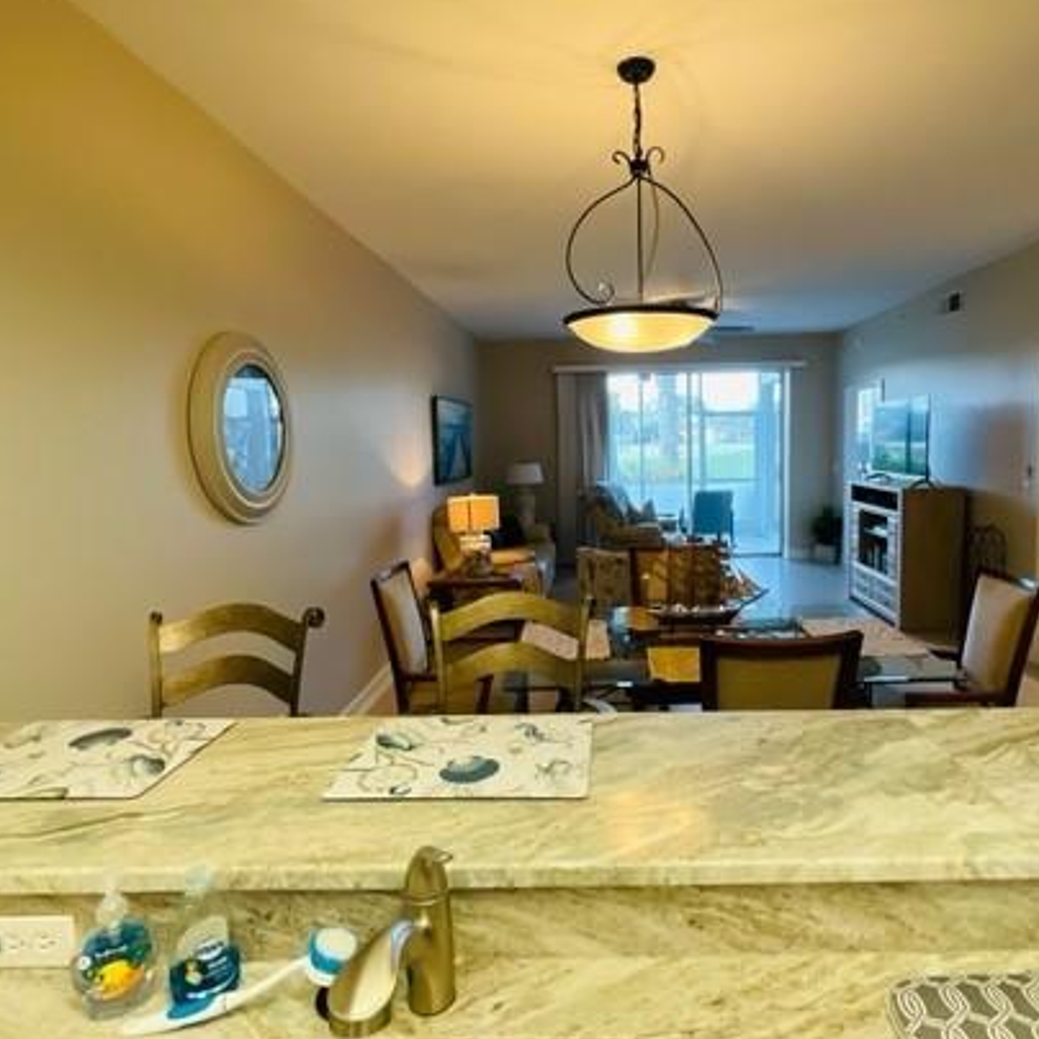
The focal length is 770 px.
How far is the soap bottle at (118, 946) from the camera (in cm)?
81.2
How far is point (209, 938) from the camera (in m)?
0.833
